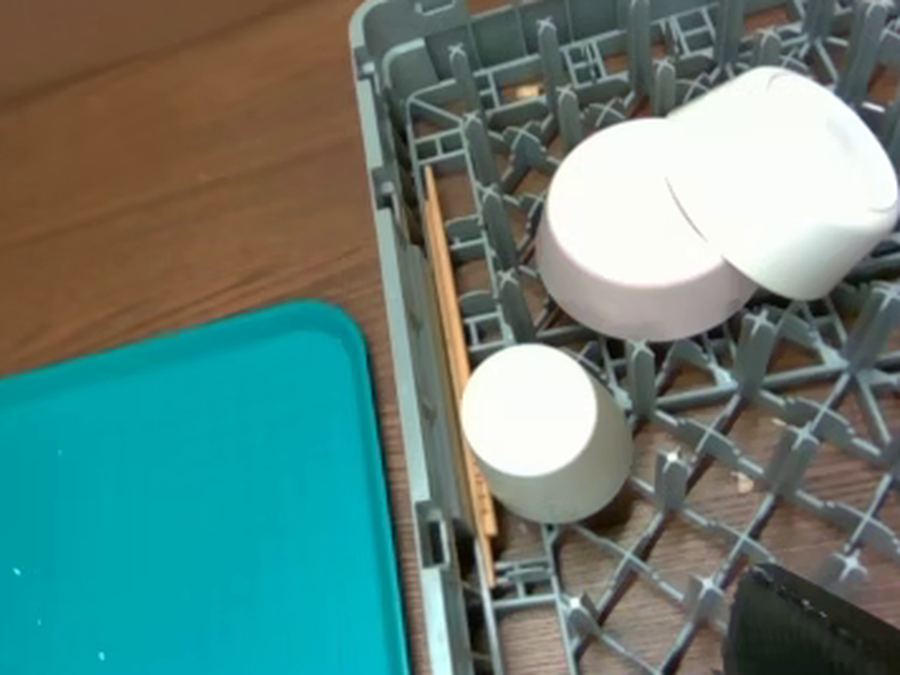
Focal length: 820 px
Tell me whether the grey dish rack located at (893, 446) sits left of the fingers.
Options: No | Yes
No
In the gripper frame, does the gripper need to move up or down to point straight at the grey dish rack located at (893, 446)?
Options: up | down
down
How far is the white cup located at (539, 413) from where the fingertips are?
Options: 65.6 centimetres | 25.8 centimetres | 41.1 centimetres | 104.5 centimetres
25.8 centimetres
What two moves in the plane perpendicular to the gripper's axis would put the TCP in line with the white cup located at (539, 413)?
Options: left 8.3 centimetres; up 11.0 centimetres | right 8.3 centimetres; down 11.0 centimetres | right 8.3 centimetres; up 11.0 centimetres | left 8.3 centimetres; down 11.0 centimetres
right 8.3 centimetres; down 11.0 centimetres
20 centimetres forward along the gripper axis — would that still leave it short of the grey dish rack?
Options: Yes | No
Yes
